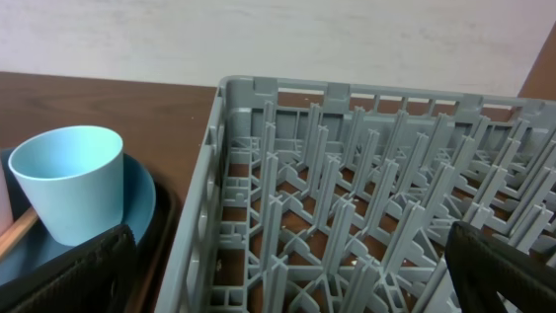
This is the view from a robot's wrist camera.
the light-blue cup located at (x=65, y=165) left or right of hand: left
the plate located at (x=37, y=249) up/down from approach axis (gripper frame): down 13 cm
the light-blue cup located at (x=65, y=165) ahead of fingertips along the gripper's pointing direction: 17 cm
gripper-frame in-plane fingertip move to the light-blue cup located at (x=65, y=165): left 19 cm; down 7 cm
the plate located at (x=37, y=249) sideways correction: left 21 cm
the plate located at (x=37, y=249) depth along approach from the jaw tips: 13 cm
